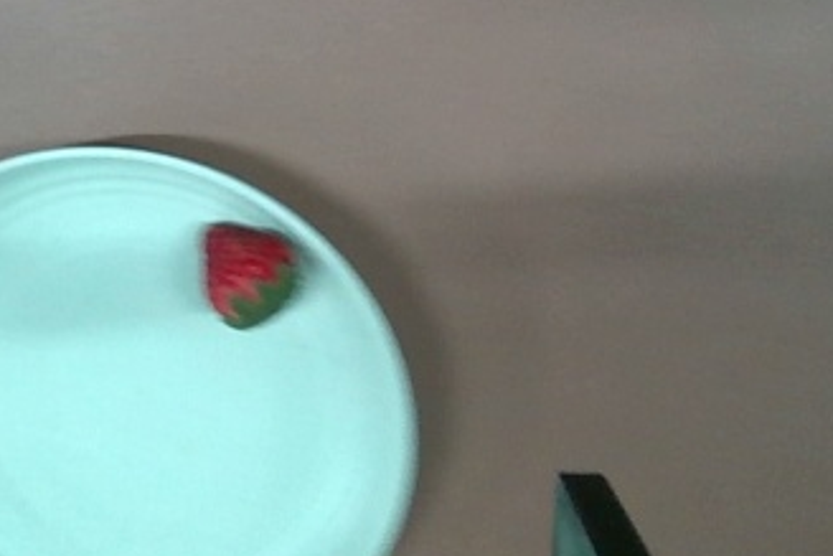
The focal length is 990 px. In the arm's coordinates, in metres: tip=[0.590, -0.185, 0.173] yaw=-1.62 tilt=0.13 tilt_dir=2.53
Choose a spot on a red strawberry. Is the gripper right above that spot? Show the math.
Red strawberry: pixel (250, 260)
Going straight down, the gripper lands at: (327, 261)
Offset right in the image ≈ -0.025 m
Offset up in the image ≈ 0.001 m
Image right, in the arm's axes = (cos(yaw), sin(yaw)) = (cos(-1.62), sin(-1.62)) = (-0.049, -0.999)
Image up, in the arm's axes = (-sin(yaw), cos(yaw)) = (0.999, -0.049)
Move = offset right × image right + offset up × image up = -0.025 × (-0.049, -0.999) + 0.001 × (0.999, -0.049) = (0.002, 0.025) m
Target = tip + move = (0.590, -0.185) + (0.002, 0.025) = (0.592, -0.160) m
Distance to move = √(0.002² + 0.025²) = 0.025 m
Lined up (within 0.02 m)? 0.025 ≥ 0.02, so no
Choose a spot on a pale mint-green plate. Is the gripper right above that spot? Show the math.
Pale mint-green plate: pixel (194, 481)
Going straight down, the gripper lands at: (327, 261)
Offset right in the image ≈ -0.053 m
Offset up in the image ≈ -0.091 m
Image right, in the arm's axes = (cos(yaw), sin(yaw)) = (cos(-1.62), sin(-1.62)) = (-0.049, -0.999)
Image up, in the arm's axes = (-sin(yaw), cos(yaw)) = (0.999, -0.049)
Move = offset right × image right + offset up × image up = -0.053 × (-0.049, -0.999) + (-0.091) × (0.999, -0.049) = (-0.088, 0.057) m
Target = tip + move = (0.590, -0.185) + (-0.088, 0.057) = (0.502, -0.128) m
Distance to move = √((-0.088)² + 0.057²) = 0.105 m
Lined up (within 0.02 m)? 0.105 ≥ 0.02, so no
